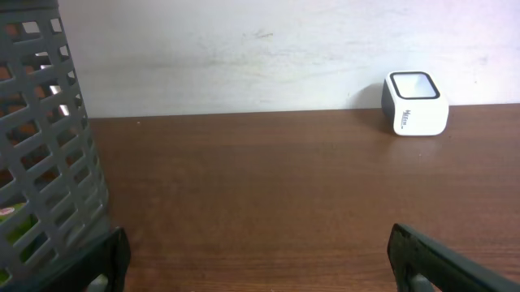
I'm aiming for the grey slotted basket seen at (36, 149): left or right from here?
left
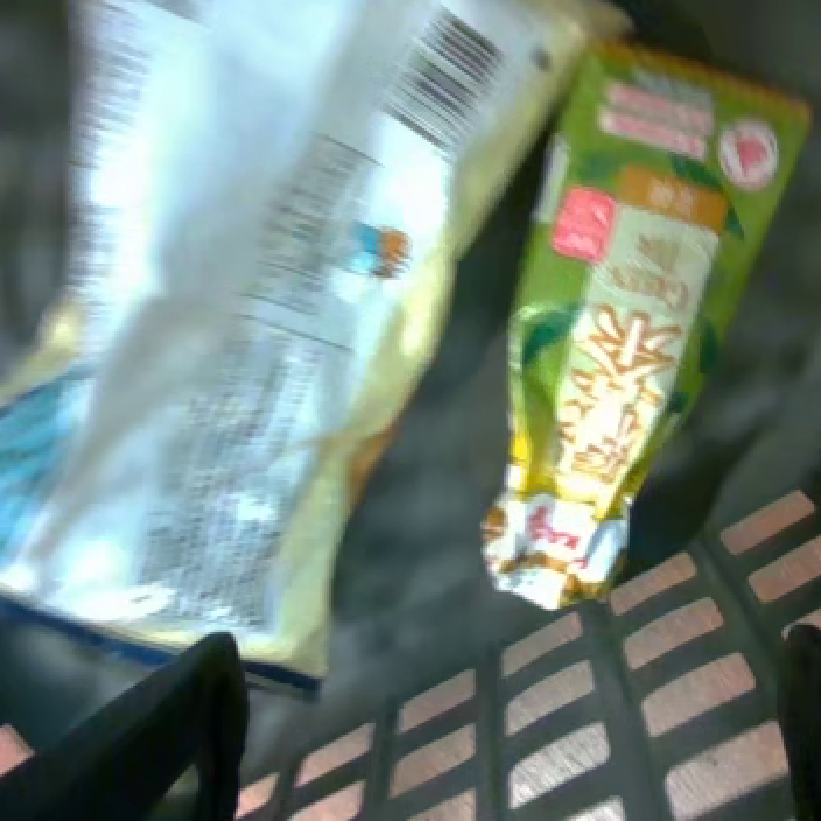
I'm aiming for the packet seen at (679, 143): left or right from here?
right
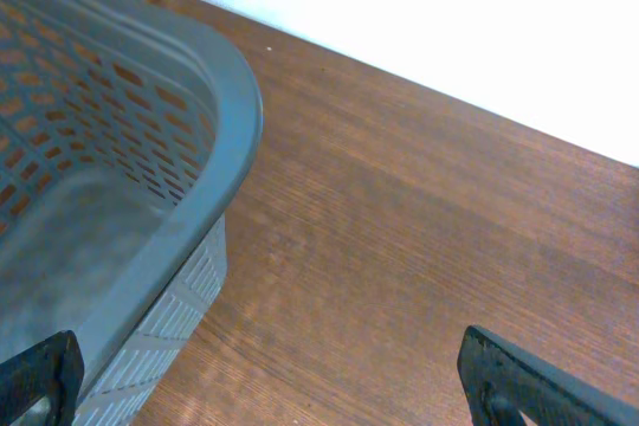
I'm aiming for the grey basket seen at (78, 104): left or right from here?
left
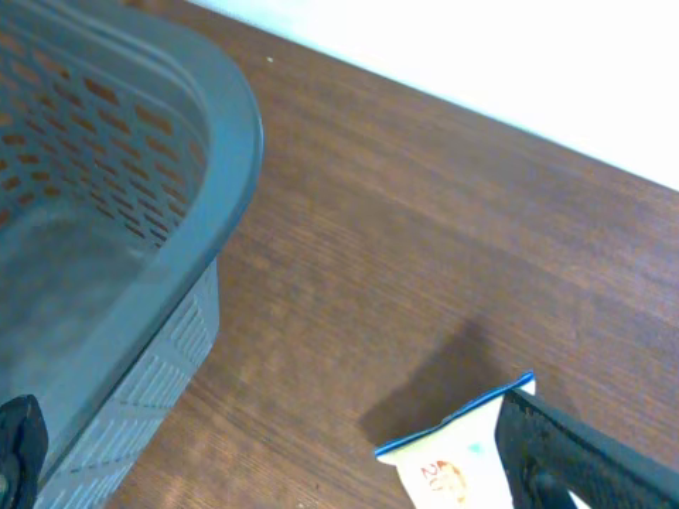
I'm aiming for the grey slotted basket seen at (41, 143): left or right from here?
left
